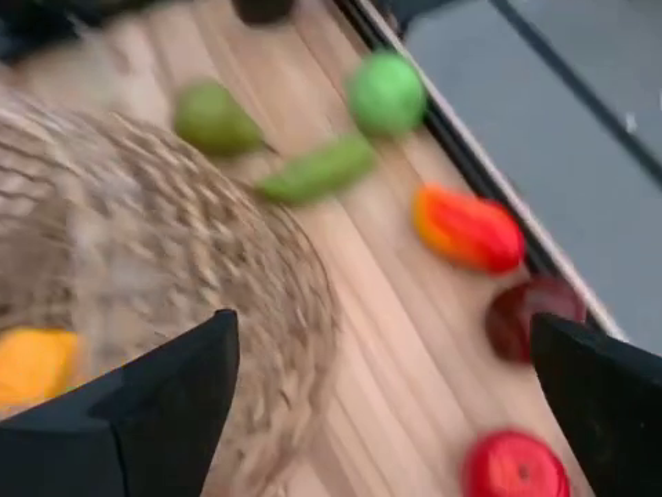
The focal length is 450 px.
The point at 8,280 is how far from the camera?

~43.3 cm

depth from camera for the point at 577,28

~172.0 cm

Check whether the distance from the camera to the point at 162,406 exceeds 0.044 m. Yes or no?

yes

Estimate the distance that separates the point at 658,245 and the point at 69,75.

~157.6 cm

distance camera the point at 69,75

~55.6 cm

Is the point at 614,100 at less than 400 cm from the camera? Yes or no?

yes

